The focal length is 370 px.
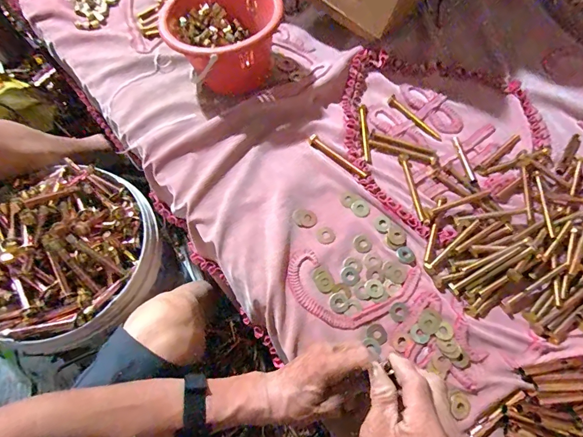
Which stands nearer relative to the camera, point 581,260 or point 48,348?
point 581,260

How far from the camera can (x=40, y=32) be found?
0.683 metres

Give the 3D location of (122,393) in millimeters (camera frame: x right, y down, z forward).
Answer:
(-160, 167, 361)

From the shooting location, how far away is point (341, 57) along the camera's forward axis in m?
0.621

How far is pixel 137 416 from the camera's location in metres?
0.351

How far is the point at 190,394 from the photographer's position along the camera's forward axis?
382 mm

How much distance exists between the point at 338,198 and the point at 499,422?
0.341m

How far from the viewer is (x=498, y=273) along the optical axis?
48.1cm

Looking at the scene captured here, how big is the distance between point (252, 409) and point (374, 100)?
19.28 inches

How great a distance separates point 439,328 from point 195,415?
11.90 inches

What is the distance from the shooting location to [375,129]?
0.587m

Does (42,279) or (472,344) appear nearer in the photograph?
(472,344)

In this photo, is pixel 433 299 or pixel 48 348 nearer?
pixel 433 299

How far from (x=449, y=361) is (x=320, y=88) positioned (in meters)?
0.444

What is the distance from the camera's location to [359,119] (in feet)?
1.921

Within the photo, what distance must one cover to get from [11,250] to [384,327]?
1.760 ft

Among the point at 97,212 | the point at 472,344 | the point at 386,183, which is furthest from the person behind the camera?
the point at 97,212

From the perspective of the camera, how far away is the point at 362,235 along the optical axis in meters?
0.519

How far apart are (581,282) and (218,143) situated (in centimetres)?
54.5

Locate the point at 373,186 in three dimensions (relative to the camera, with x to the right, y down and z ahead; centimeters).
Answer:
(12.0, -4.7, 53.8)

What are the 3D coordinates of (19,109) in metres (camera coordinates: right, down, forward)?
(-0.565, -0.228, 0.796)

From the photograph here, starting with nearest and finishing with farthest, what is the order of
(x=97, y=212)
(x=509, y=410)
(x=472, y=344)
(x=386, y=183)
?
(x=509, y=410) < (x=472, y=344) < (x=386, y=183) < (x=97, y=212)

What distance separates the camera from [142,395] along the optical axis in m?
0.366
